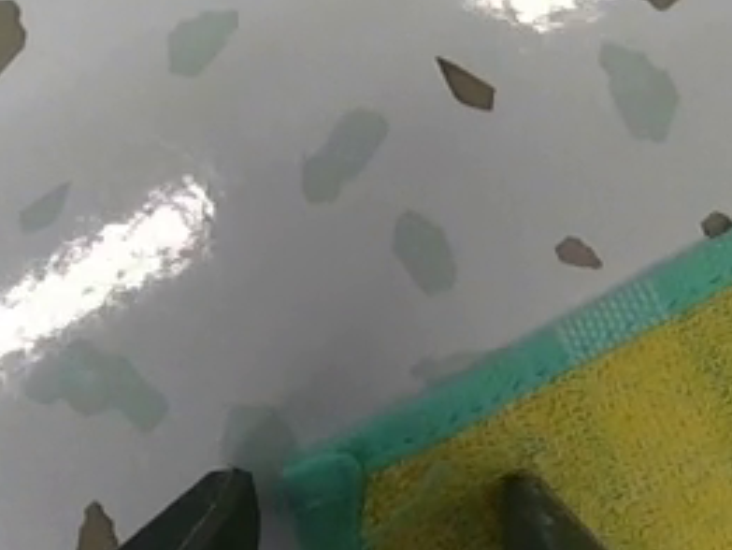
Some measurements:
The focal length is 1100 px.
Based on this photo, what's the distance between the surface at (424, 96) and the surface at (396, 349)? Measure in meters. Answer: It's about 0.033 meters.
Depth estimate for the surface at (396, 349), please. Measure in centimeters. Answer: Roughly 14.6 centimeters.
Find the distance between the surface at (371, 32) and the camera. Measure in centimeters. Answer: Close to 14.0 centimeters.
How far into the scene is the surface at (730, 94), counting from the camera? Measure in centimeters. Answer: The surface at (730, 94) sits about 13.9 centimeters away.
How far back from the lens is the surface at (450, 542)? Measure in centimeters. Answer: Estimated at 14.9 centimeters.
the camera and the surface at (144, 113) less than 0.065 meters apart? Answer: no
